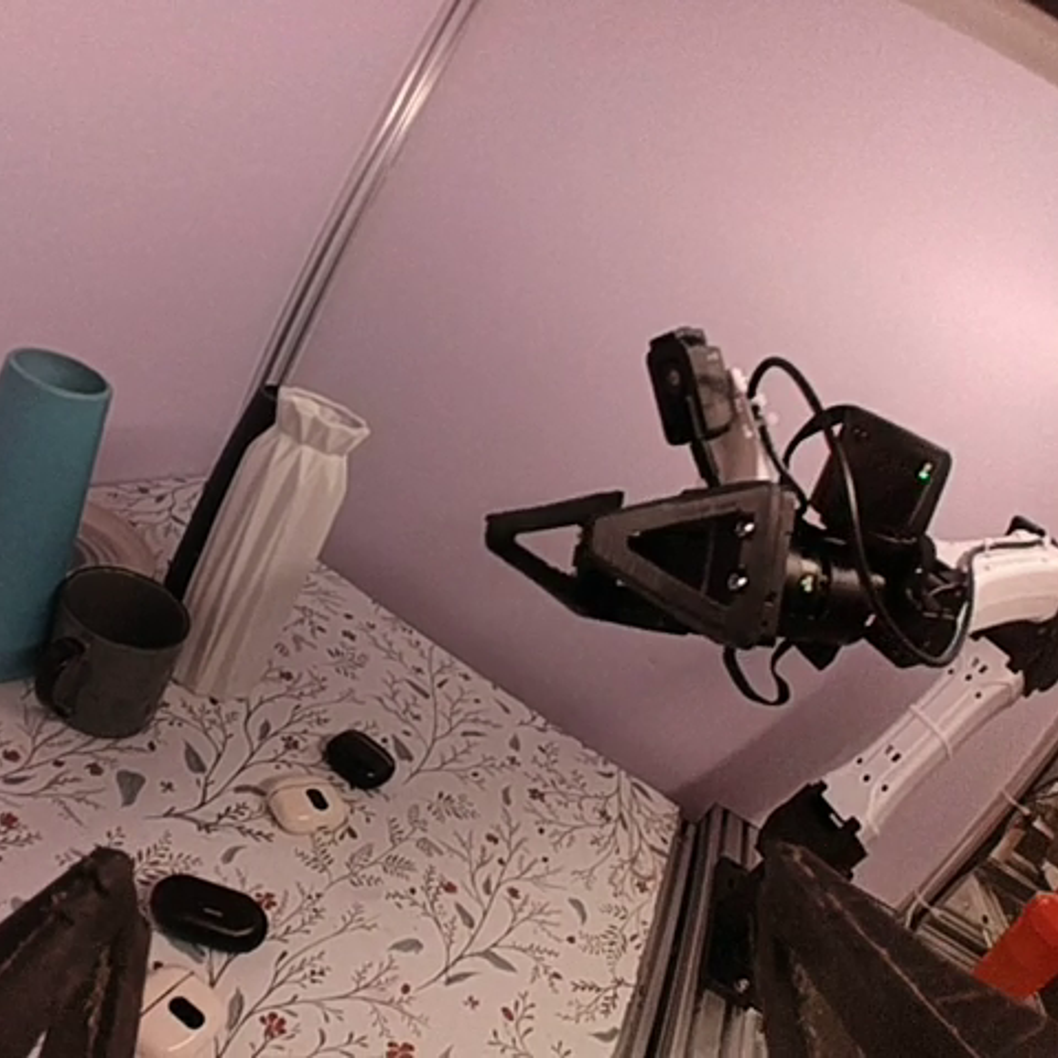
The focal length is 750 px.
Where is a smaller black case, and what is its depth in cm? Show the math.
Position in the image: (358, 759)
Opposite edges: (335, 736), (383, 784)
Apparent size = sqrt((383 - 335)^2 + (784 - 736)^2) = 68 px
Real size: about 5.3 cm
Depth = focal length * real size / apparent size = 750 * 5.3 / 68 = 58.5 cm
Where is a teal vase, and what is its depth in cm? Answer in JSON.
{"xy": [20, 497], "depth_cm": 39.2}
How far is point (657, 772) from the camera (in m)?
0.796
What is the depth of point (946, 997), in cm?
5.3
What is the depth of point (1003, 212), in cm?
59.4
